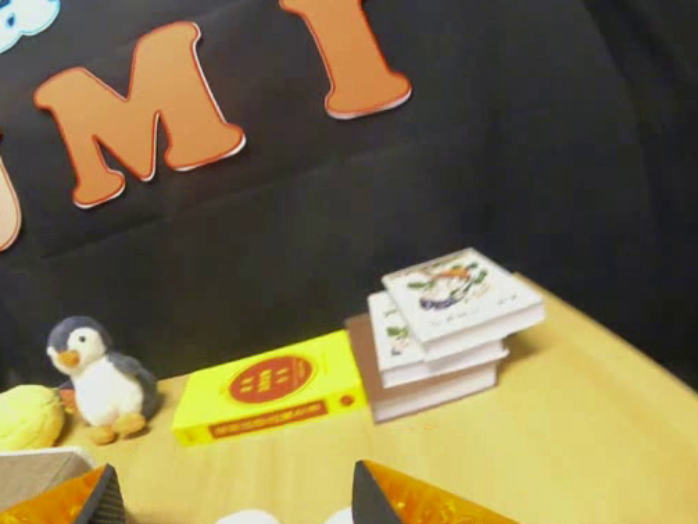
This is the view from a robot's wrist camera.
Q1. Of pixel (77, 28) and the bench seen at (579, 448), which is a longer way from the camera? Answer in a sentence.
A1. Of the two, pixel (77, 28) and the bench seen at (579, 448), the farther is pixel (77, 28).

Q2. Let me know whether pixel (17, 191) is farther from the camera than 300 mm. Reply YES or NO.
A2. YES.

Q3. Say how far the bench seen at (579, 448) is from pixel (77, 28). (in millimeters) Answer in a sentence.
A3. Taking depth into account, the bench seen at (579, 448) and pixel (77, 28) are 1074 mm apart.

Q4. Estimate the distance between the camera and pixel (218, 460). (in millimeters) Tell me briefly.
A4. The camera depth at pixel (218, 460) is 492 mm.

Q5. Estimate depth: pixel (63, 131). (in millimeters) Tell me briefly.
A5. The camera is separated from pixel (63, 131) by 718 mm.

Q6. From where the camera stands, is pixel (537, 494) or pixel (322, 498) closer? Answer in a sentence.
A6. Of the two, pixel (537, 494) and pixel (322, 498), the one nearest the camera is pixel (537, 494).

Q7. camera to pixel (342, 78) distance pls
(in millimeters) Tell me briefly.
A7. The camera is separated from pixel (342, 78) by 741 mm.

